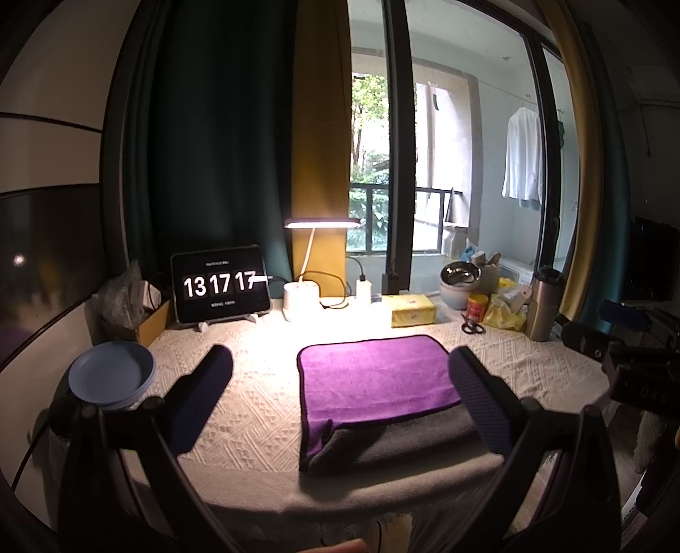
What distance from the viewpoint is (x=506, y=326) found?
21.42 inches

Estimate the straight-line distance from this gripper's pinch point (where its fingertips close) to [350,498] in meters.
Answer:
0.228

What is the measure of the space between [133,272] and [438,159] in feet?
9.810

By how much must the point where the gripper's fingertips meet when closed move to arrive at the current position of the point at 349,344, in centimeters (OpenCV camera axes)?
(2.5, 11.2, 40.8)

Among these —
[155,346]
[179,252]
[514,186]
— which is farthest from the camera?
[514,186]

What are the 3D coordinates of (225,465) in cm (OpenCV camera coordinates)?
(-14.1, 23.8, 23.9)

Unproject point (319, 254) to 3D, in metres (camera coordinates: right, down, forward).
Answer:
(-0.047, -0.054, 0.673)

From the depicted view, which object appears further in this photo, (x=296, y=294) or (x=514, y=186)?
(x=514, y=186)

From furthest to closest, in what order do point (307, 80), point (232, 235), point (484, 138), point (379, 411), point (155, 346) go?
1. point (484, 138)
2. point (232, 235)
3. point (307, 80)
4. point (155, 346)
5. point (379, 411)

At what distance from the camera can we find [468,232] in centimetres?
231.2

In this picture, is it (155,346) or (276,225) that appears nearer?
(155,346)

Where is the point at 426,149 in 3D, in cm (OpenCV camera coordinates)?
(105.5, -149.4, 271.3)

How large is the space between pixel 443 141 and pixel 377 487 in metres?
3.050

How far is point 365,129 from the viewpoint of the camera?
2.199m

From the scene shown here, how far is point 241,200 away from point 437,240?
226.7cm

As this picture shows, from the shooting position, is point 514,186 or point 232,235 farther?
point 514,186

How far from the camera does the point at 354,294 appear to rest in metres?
0.803

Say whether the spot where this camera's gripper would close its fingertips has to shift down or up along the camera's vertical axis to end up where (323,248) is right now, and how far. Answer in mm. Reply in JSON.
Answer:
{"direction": "up", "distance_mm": 102}

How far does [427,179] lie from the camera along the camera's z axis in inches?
111.27

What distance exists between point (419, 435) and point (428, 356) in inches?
8.57

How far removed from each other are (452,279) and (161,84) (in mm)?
988

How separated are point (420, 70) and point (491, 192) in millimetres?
1423

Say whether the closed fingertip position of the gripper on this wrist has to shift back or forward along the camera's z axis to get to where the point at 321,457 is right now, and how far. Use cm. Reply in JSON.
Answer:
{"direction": "forward", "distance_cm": 11.2}

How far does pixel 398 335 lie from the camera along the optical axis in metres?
0.576

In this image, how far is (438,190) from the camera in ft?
7.694

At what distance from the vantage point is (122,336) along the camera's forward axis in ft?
1.302

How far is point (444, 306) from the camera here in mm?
720
